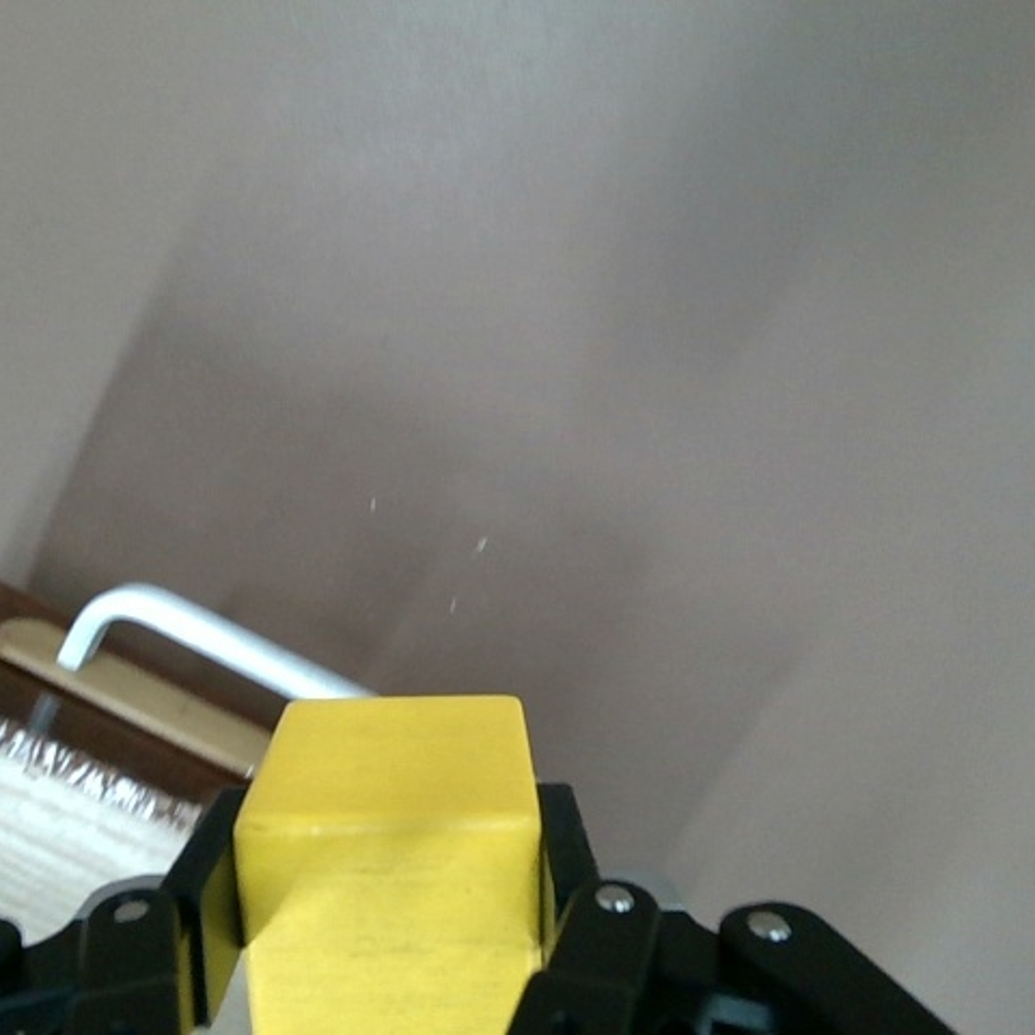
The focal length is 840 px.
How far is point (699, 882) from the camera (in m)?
0.438
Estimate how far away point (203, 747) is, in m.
0.253
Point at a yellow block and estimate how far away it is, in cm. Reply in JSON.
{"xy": [389, 818], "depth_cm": 13.5}
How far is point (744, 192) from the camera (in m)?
0.365
